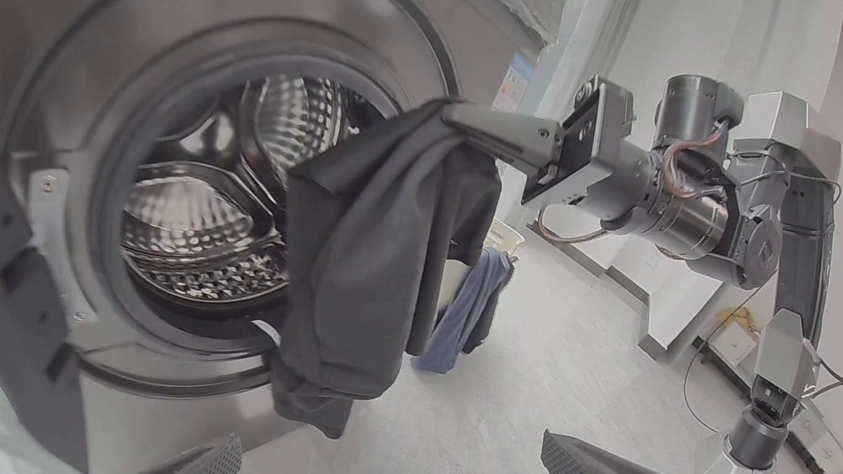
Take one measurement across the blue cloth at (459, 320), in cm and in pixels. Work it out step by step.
Physical span ≈ 35.2 cm
Opposite edges: (428, 371), (502, 252)
Span in pixels = sqrt((502 - 428)^2 + (371 - 252)^2) = 140 px
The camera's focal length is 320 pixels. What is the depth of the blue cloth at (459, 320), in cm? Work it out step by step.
Distance from the camera = focal length * physical span / span in pixels = 320 * 35.2 / 140 = 80.5 cm
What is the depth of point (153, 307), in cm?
26.4
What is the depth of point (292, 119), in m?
0.522
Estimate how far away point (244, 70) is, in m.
0.174
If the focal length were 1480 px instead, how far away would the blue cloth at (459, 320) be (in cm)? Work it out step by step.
Distance from the camera = focal length * physical span / span in pixels = 1480 * 35.2 / 140 = 372.1 cm
